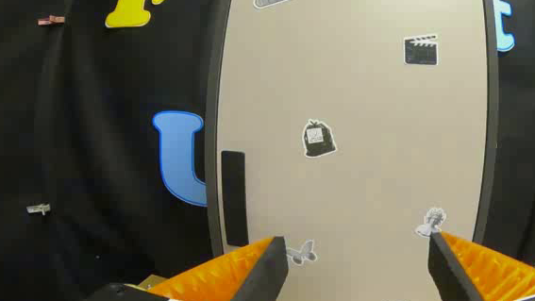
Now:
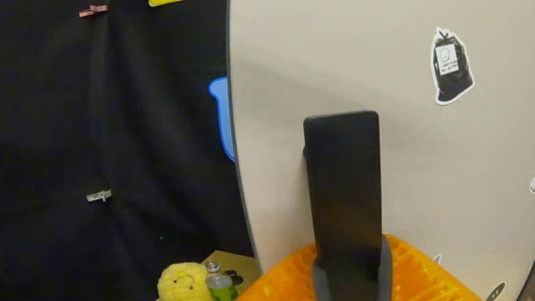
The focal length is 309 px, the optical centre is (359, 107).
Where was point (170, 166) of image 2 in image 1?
[108, 187]
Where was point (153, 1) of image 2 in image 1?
[109, 22]
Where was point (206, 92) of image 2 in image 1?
[149, 123]
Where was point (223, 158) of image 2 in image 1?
[162, 189]
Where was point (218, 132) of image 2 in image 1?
[158, 164]
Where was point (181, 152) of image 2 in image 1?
[120, 175]
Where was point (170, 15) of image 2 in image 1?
[122, 39]
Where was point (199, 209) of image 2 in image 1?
[133, 231]
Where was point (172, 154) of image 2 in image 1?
[111, 176]
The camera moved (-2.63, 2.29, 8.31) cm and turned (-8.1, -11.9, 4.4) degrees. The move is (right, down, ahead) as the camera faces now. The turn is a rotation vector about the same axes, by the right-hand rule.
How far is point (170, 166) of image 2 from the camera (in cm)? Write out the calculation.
Match in image 1: (108, 187)
Lens distortion: too large to triangulate
Depth ≈ 78.5 cm
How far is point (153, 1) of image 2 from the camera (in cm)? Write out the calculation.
Match in image 1: (109, 22)
Lens distortion: too large to triangulate
Depth ≈ 74.7 cm
